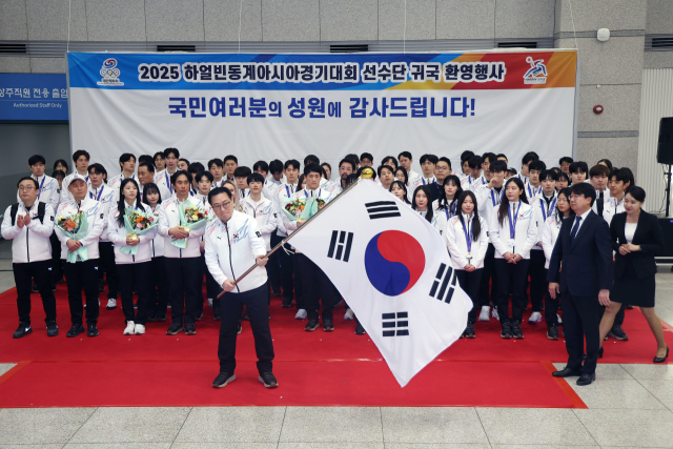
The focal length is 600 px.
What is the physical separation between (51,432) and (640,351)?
4.92 meters

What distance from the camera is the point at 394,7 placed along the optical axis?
396 inches

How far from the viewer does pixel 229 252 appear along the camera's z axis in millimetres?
4605

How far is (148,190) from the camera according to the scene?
6.03 metres

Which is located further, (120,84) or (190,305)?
(120,84)

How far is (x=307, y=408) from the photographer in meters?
4.30

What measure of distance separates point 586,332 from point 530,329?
142 centimetres

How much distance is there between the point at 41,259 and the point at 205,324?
1732 mm

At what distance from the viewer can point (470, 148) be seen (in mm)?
8750

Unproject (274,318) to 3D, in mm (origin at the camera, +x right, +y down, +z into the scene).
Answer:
(-679, 1033, 6590)

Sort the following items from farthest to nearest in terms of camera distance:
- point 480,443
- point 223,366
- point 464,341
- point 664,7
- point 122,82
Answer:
point 664,7
point 122,82
point 464,341
point 223,366
point 480,443

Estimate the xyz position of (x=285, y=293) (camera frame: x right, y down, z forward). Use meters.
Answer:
(-0.60, 0.81, 7.00)

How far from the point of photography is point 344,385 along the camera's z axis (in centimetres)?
473

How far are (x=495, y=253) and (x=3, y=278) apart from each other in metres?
6.83

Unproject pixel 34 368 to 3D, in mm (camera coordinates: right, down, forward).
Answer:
(-2589, 1234, 5113)

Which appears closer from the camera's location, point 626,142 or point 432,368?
point 432,368

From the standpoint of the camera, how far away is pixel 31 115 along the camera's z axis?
35.1 ft

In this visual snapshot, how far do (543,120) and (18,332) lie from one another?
718 cm

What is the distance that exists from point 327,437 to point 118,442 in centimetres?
134

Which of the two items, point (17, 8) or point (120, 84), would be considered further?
point (17, 8)

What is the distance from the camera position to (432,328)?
4.02m

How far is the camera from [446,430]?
395 cm

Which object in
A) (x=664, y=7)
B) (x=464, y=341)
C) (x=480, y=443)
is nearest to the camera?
(x=480, y=443)
